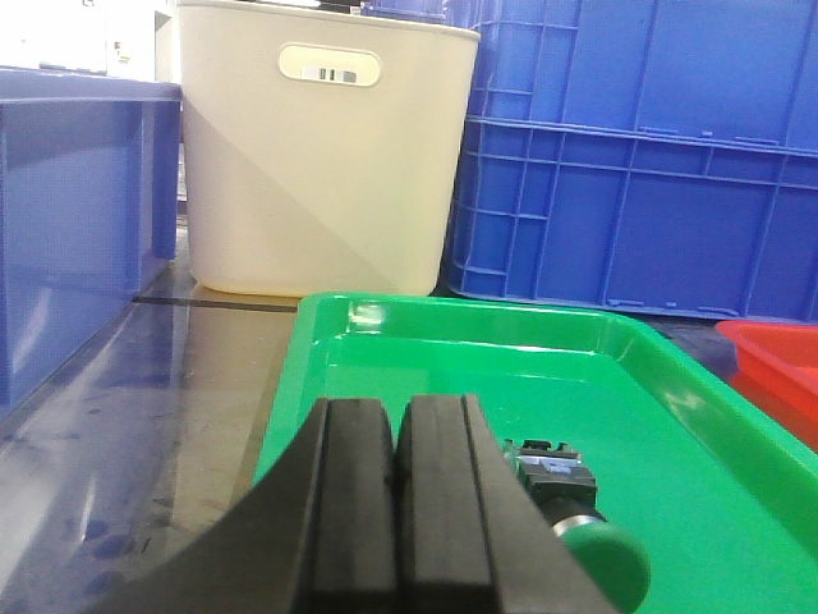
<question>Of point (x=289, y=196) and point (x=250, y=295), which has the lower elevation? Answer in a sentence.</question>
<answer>Point (x=250, y=295) is lower.</answer>
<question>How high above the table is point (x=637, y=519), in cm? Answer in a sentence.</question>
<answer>It's 0.0 centimetres up.</answer>
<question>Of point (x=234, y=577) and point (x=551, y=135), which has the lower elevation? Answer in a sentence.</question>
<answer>Point (x=234, y=577) is lower.</answer>
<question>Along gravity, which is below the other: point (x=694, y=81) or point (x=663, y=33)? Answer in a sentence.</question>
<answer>Point (x=694, y=81) is lower.</answer>
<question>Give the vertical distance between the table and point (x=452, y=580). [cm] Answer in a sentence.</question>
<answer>Its height is 12.4 centimetres.</answer>
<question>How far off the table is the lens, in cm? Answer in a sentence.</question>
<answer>The camera is at 17.2 centimetres.</answer>
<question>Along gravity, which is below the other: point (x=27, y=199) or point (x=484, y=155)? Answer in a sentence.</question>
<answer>Point (x=27, y=199) is lower.</answer>
